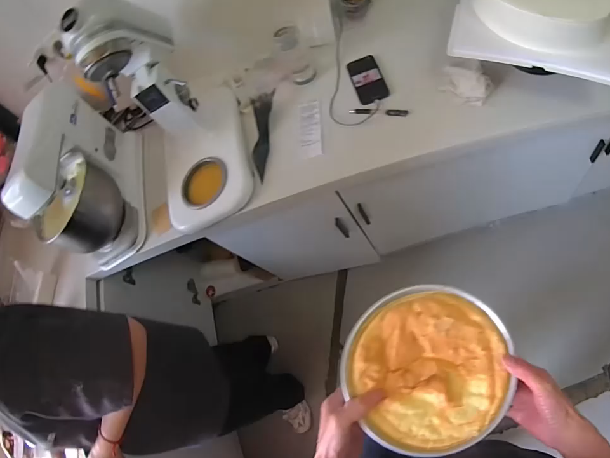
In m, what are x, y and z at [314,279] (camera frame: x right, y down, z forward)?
(0.038, 0.212, 1.644)

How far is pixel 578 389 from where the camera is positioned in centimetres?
119.0

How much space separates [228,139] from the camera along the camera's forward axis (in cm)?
93.8

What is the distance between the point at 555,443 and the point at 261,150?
83.4 centimetres

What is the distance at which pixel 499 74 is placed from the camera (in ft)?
2.484

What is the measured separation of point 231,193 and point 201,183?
0.261ft

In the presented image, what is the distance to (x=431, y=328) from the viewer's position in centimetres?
44.9

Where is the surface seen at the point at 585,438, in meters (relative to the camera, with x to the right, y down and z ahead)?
(0.310, 0.245, 0.315)

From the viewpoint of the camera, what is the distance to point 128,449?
651mm

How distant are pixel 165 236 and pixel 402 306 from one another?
684 millimetres

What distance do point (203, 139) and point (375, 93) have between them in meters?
0.437

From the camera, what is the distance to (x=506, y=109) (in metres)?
0.789

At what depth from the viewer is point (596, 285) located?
1.276 metres

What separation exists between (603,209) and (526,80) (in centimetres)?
88.8

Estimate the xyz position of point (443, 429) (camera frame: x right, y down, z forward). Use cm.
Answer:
(15.4, 24.0, 40.0)

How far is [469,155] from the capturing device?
896 mm

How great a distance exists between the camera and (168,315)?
140.7 cm
